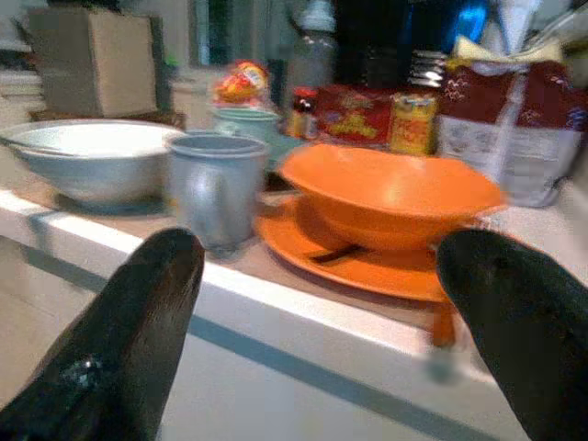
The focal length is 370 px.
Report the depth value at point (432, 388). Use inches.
about 7.6 in

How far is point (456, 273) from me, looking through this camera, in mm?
about 94 mm

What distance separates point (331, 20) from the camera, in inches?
about 23.8 in

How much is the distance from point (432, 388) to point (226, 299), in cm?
about 13.2 cm

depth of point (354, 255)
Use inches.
about 11.0 in

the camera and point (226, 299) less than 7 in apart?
no

